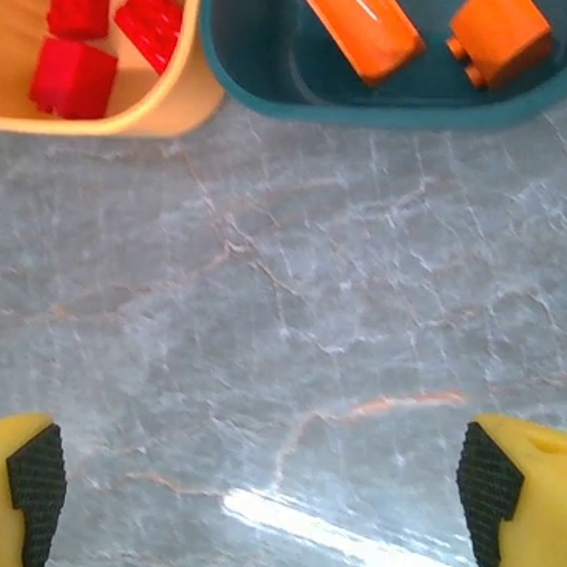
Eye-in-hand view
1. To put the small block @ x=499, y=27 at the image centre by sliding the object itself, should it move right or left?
left
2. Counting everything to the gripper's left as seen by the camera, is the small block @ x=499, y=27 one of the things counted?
no
